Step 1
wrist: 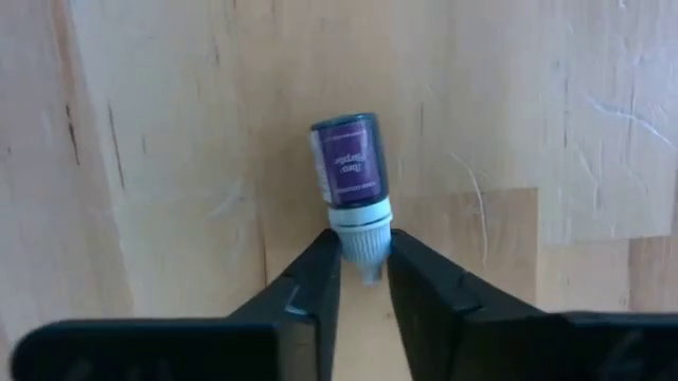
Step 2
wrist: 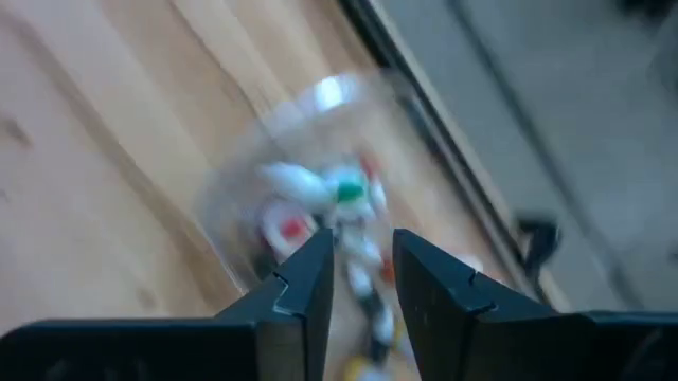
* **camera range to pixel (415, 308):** 3.4 inches
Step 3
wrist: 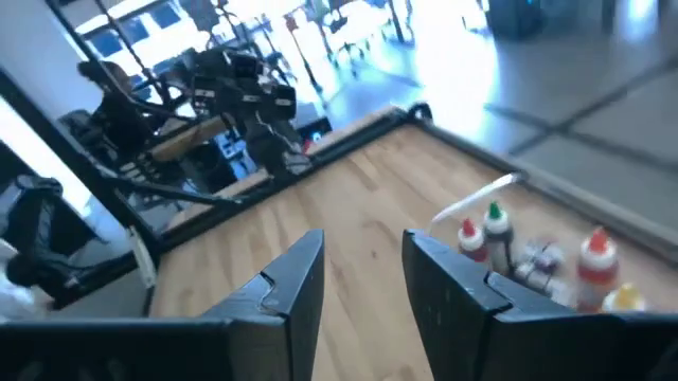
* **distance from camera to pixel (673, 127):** 65.8 inches
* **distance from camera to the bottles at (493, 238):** 16.5 inches
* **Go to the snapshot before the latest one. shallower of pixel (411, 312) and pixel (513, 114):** pixel (411, 312)
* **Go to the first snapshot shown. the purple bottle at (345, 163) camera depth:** 3.3 inches
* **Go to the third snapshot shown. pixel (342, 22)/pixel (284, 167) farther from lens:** pixel (342, 22)
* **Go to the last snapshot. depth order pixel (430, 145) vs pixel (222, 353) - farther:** pixel (430, 145)
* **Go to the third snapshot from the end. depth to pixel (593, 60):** 3.8 inches
